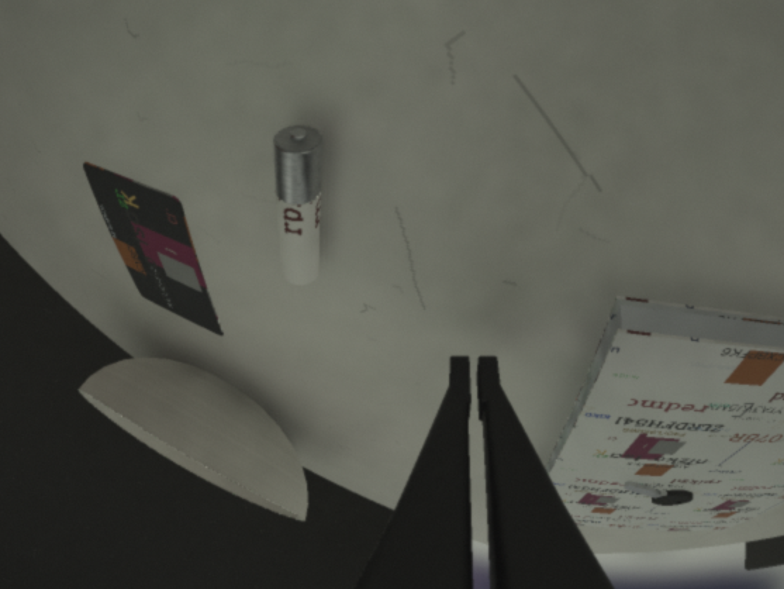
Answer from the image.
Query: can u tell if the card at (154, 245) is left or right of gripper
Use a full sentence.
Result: To reach the card at (154, 245), the hand has to go left.
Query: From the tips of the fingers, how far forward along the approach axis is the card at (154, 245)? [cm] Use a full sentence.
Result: The approach-axis offset between the TCP and the card at (154, 245) is 3.3 centimeters.
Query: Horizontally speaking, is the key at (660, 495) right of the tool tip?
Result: yes
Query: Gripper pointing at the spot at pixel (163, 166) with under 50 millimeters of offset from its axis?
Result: no
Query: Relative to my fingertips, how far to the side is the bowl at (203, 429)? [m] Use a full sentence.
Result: Compared with the fingertips, the bowl at (203, 429) sits off to the side by 0.126 meters left.
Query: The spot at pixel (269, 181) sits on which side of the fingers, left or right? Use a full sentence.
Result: Compared with the jaws, the spot at pixel (269, 181) is off to the left.
